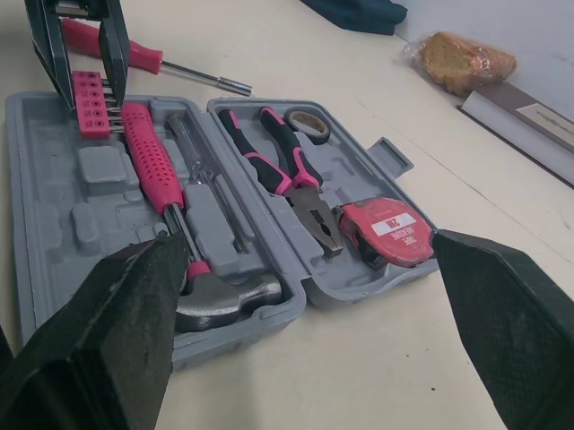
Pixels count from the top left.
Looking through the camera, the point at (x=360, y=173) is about 290 mm away.
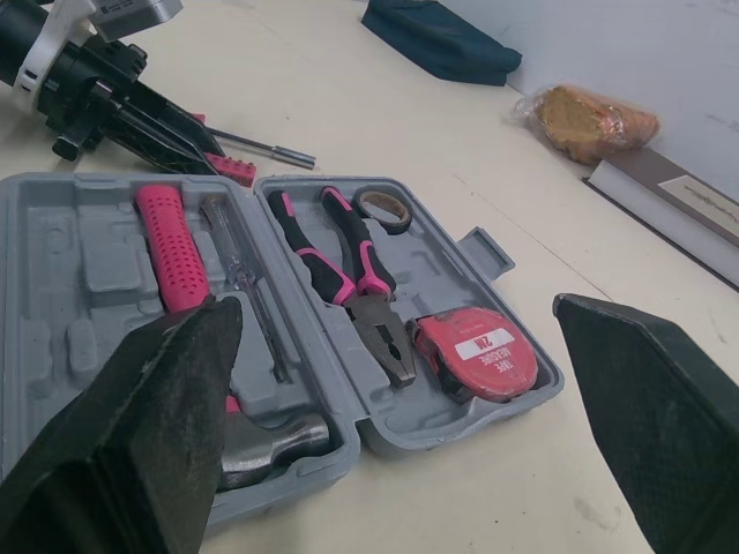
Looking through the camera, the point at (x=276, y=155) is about 356 mm away.
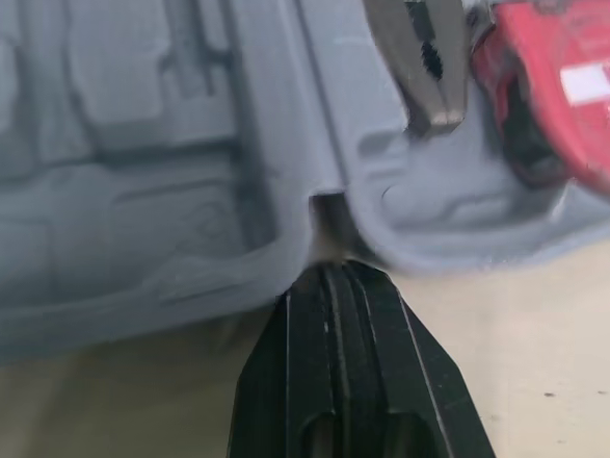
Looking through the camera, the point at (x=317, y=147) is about 87 mm away.
